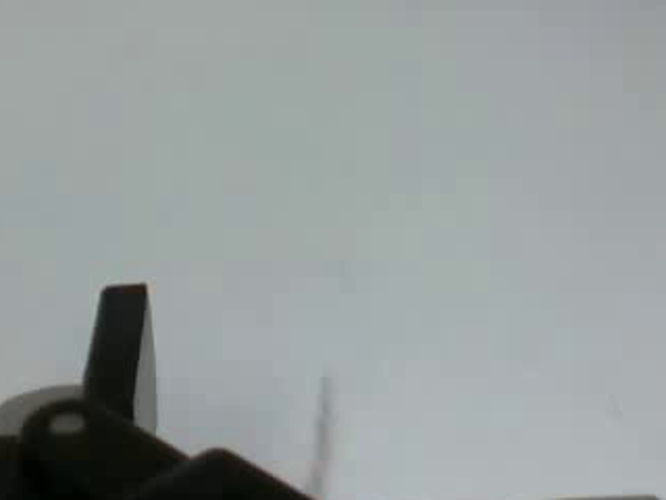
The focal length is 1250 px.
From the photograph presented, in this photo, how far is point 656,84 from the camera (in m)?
0.413

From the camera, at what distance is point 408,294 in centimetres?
37.8

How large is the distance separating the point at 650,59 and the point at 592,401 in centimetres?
11.4

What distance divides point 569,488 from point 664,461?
0.030 meters

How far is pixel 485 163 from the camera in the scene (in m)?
0.393

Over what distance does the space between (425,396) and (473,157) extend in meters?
0.076

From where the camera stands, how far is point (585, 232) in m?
0.395

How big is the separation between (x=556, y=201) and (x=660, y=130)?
0.144ft

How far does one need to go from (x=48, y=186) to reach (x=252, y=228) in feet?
0.201

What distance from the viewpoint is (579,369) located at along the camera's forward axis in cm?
38.3

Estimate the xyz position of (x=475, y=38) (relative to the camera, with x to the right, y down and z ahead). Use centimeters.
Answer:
(4.5, -6.8, 40.4)

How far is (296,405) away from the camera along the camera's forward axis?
1.190ft

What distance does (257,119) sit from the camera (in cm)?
38.1

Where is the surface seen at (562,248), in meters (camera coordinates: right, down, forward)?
(0.069, -0.001, 0.392)

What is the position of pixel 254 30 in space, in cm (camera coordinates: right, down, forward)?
(-2.4, -6.9, 38.8)

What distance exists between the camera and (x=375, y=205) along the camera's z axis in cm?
38.2

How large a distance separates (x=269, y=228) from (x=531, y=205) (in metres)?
0.082

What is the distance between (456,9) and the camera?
1.328ft
